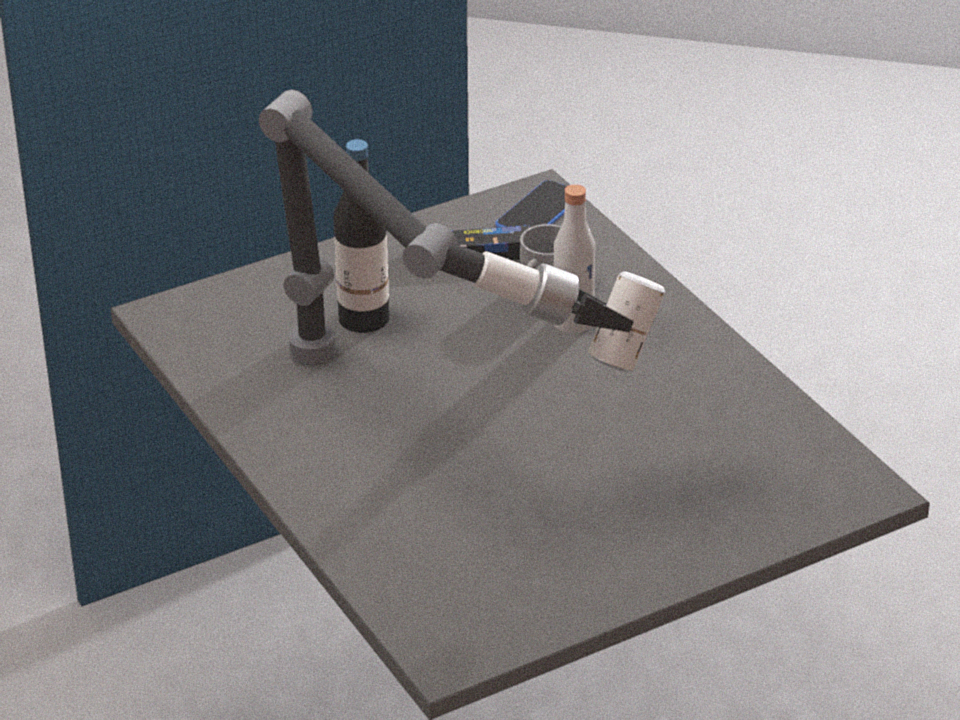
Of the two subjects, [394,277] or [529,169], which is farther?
[529,169]

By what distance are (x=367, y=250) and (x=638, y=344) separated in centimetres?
49.5

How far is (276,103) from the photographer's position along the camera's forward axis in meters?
3.52

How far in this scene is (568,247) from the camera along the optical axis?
12.186 feet

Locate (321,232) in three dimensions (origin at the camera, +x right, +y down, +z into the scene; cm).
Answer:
(-26.9, -21.7, 437.9)

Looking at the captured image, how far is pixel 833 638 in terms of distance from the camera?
4.47 metres

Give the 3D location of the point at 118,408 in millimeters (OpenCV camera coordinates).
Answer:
(-611, 82, 4354)

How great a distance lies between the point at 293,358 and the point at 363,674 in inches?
33.64

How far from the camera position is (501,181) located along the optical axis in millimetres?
5665

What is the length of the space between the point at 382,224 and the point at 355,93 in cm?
91.0

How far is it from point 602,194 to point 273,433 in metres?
2.14

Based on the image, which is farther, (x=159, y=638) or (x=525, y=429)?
(x=159, y=638)

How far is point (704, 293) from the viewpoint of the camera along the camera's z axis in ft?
17.43

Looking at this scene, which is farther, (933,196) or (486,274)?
(933,196)

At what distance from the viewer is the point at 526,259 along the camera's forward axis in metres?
3.84

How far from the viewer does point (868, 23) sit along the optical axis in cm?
603.3

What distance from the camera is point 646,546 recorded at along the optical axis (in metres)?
3.41

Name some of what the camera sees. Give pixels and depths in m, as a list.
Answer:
- phone (537,207): 4.057 m
